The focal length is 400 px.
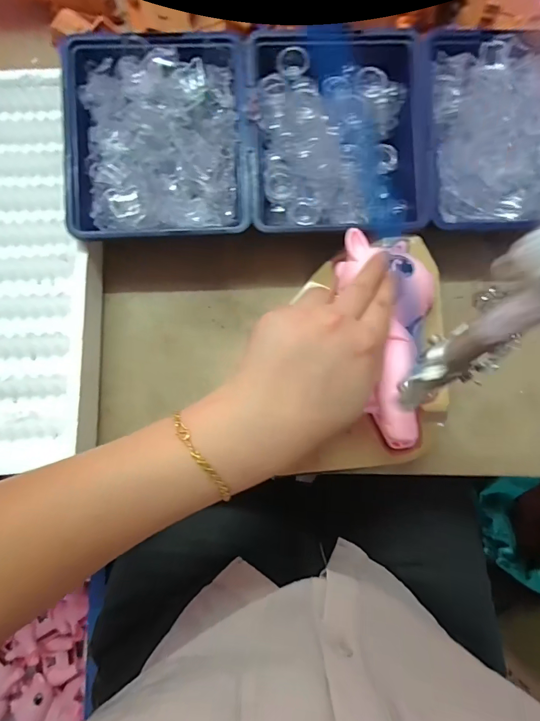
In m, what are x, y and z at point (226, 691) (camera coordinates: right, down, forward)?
(-0.021, 0.159, 0.190)

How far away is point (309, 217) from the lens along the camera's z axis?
0.329 metres

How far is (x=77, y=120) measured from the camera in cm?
31.5

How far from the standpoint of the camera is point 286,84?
326 mm

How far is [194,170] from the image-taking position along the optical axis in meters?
0.328

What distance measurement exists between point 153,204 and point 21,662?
3.509 feet

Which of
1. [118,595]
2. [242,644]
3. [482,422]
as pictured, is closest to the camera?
[242,644]

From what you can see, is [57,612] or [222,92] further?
[57,612]

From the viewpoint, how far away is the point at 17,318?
1.094ft

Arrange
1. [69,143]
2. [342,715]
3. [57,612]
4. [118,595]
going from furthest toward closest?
[57,612], [118,595], [69,143], [342,715]

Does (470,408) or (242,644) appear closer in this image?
(242,644)

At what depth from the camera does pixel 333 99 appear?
32.3 cm

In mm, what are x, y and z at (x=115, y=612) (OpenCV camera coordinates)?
(-150, 244, 384)

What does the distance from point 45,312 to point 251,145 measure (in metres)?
0.218

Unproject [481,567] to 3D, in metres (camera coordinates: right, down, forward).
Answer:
(0.213, 0.209, 0.399)

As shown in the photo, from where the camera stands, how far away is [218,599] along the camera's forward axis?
1.045 ft

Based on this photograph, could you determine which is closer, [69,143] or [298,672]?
[298,672]

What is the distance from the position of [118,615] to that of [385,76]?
538 mm

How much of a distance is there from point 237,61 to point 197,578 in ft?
1.427

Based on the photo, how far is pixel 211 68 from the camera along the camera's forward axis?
32.3 centimetres

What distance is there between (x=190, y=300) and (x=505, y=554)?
2.229 ft

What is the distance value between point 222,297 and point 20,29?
43.3cm

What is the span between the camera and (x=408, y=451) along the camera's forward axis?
0.306 meters
